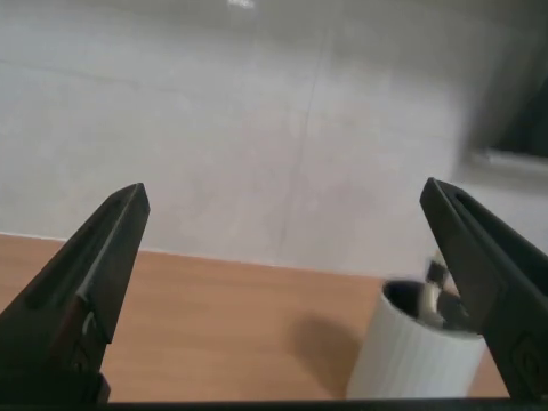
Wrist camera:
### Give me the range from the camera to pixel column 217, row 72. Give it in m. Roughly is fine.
roughly 0.81 m

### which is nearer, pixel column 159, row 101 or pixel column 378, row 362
pixel column 378, row 362

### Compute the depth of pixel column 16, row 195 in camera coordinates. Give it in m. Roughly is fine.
roughly 0.83 m

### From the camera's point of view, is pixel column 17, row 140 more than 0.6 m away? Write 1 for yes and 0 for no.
1

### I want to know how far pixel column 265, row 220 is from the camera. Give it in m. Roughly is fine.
roughly 0.95 m

